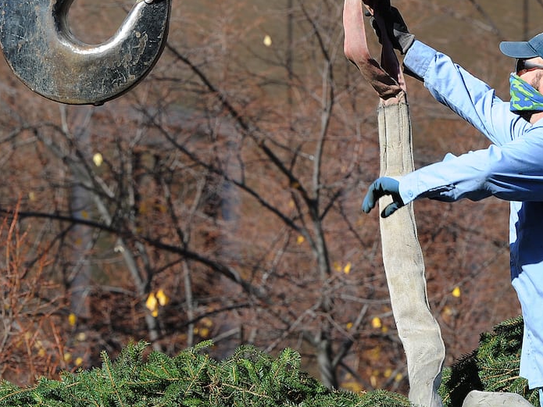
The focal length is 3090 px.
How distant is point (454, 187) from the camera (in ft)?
24.5

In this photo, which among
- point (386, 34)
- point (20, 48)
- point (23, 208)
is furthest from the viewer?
point (23, 208)

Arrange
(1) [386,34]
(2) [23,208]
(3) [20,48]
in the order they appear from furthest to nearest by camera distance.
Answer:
(2) [23,208] > (1) [386,34] > (3) [20,48]

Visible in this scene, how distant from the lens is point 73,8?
2149 centimetres

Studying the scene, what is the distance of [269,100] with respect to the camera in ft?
72.5

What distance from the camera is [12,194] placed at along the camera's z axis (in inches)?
844

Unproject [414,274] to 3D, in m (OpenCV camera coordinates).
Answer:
(0.37, 0.18, 7.94)

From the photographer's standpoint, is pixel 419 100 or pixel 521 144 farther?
pixel 419 100

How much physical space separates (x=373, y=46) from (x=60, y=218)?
477 centimetres

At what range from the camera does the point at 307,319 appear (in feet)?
65.0

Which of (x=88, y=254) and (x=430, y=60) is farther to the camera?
(x=88, y=254)

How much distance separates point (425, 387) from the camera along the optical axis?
7.68 m

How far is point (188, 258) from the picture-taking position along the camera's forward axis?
67.5ft

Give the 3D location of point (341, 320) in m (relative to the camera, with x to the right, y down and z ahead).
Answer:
(0.45, 0.75, 19.86)

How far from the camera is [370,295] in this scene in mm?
20197

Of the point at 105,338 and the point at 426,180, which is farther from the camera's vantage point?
the point at 105,338

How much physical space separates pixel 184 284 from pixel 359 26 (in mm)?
13896

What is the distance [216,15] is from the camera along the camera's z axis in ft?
72.7

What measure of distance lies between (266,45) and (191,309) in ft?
11.4

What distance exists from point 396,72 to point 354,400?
142cm

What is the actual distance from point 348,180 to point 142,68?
521 inches

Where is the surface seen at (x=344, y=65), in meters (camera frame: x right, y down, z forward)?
(0.52, -0.97, 21.72)

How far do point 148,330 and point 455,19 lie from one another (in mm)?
7949
